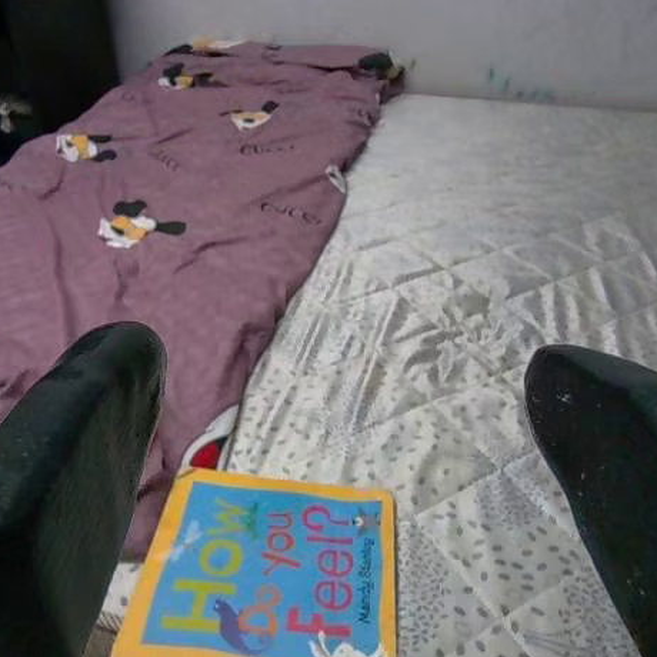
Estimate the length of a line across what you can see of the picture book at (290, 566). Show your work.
Actual span ≈ 19.1 cm
Edges: (146, 566), (394, 566)
Span in pixels = 394 - 146 = 248 px
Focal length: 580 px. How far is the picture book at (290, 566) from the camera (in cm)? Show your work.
Distance from the camera = focal length * actual span / span in pixels = 580 * 19.1 / 248 = 44.7 cm
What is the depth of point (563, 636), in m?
0.410
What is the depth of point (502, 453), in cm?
54.0
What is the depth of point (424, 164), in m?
1.074
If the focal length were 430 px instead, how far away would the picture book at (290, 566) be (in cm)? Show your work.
Distance from the camera = focal length * actual span / span in pixels = 430 * 19.1 / 248 = 33.1 cm
